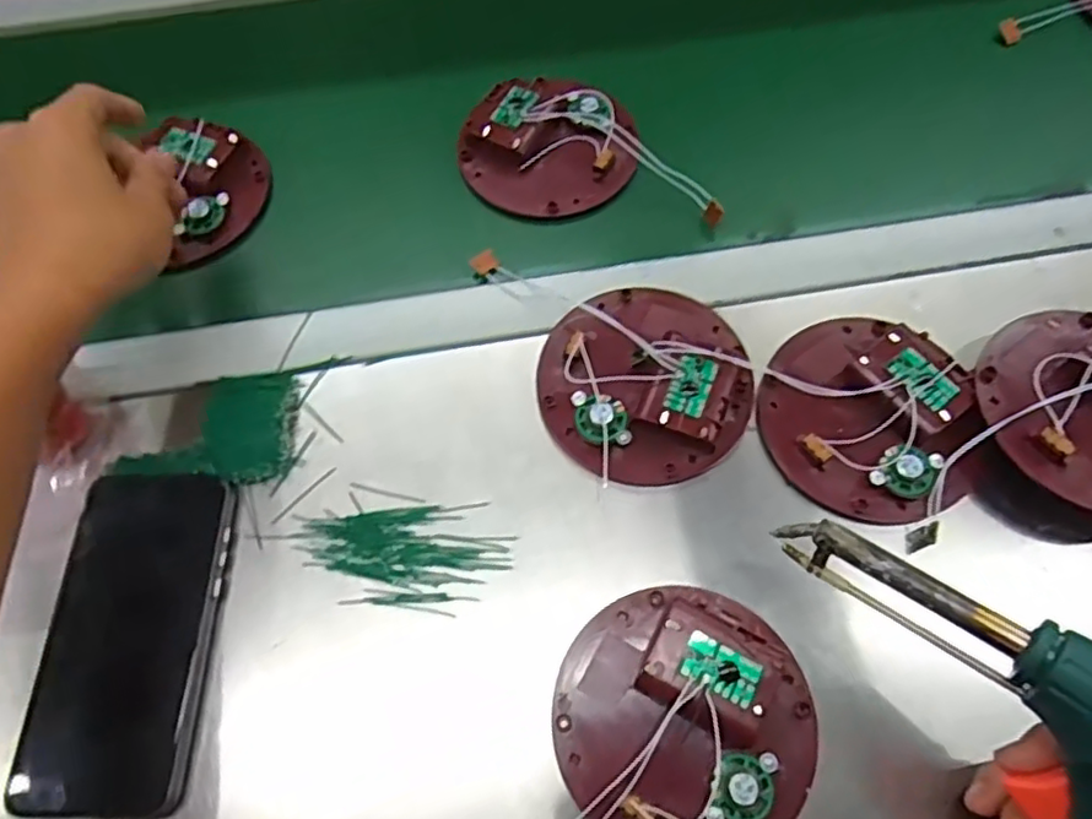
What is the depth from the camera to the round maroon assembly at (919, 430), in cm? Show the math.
Opposite edges: (756, 421), (983, 421)
Actual size across the line of sight ~ 12.5 cm
Apparent size = 983 - 756 = 227 px
Focal length ~ 730 px
Distance from the camera = focal length * actual size / apparent size = 730 * 12.5 / 227 = 40.2 cm
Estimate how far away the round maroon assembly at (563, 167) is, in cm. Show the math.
Opposite edges: (456, 161), (637, 161)
Actual size across the line of sight ~ 12.3 cm
Apparent size = 637 - 456 = 181 px
Distance from the camera = focal length * actual size / apparent size = 730 * 12.3 / 181 = 49.6 cm
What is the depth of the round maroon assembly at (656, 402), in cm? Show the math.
Opposite edges: (536, 386), (754, 386)
Actual size across the line of sight ~ 12.5 cm
Apparent size = 754 - 536 = 218 px
Distance from the camera = focal length * actual size / apparent size = 730 * 12.5 / 218 = 41.9 cm
